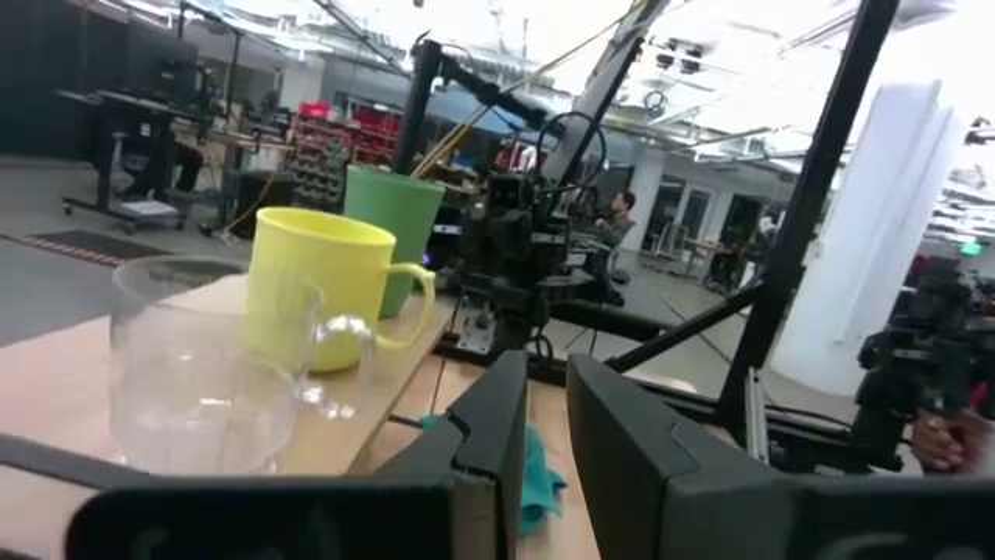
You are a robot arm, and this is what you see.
**Question:** how far left or right do the fingers have to go to be in line with the yellow mug @ (316,248)
**Answer:** Left 12.1 centimeters

**Question:** Robot, is the green cup @ (392,201) under 70 centimeters from your finger tips? Answer yes or no.
**Answer:** Yes

**Question:** How far is the yellow mug @ (316,248) in front of your fingers, counting only the direction they point?
**Answer:** Approx. 19.0 centimeters

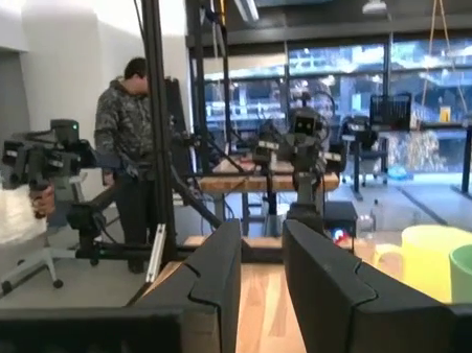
**Question:** how far left or right do the fingers have to go to be in line with the yellow mug @ (430,240)
**Answer:** Right 21.9 centimeters

**Question:** How far is the yellow mug @ (430,240) in front of your fingers, counting only the direction they point?
**Answer:** Approx. 25.3 centimeters

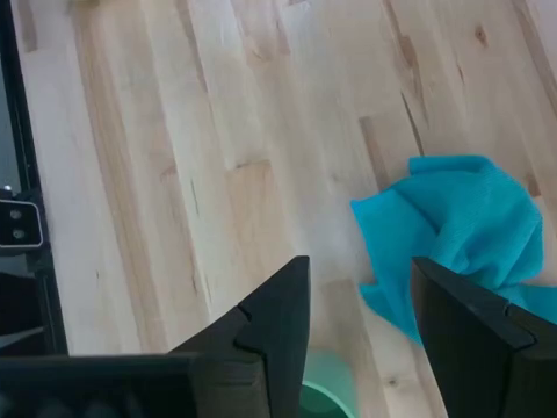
**Question:** how far left or right do the fingers have to go to be in line with the teal cloth @ (455,215)
**Answer:** Right 7.6 centimeters

**Question:** How far is the teal cloth @ (455,215) in front of your fingers, counting only the direction they point?
**Answer:** Approx. 15.2 centimeters

